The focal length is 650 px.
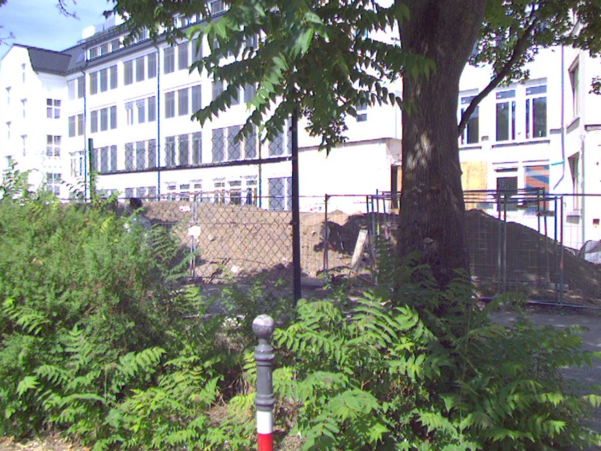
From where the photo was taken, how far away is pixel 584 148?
2932 cm

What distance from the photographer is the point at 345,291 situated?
4.18 m

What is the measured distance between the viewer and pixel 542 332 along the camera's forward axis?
951cm

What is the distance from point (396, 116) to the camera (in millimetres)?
37619

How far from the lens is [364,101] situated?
3549 millimetres

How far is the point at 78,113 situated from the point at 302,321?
64.3 meters

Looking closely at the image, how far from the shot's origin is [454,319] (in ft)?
33.8

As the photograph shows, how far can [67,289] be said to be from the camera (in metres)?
4.45

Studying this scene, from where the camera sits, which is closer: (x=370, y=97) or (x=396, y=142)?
(x=370, y=97)

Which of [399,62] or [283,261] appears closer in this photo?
[399,62]

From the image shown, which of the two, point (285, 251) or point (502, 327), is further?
point (285, 251)

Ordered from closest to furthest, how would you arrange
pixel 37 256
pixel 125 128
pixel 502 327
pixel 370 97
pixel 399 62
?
pixel 399 62 → pixel 370 97 → pixel 37 256 → pixel 502 327 → pixel 125 128

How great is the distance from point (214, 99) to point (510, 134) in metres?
43.0

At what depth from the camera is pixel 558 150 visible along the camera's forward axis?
34452 millimetres

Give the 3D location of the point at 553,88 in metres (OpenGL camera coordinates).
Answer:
(12.95, 6.79, -34.35)

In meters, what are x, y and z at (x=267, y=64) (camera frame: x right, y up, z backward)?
(-0.20, 0.94, -3.90)

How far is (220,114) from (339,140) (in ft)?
2.66

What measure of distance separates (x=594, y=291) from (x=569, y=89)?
822 inches

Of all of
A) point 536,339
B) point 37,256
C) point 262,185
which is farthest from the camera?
point 262,185

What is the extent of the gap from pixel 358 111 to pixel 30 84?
7102 centimetres

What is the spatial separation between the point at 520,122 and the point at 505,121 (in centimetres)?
826

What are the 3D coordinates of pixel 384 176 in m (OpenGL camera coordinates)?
(4.71, 2.75, -37.40)

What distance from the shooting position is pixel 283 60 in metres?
3.31
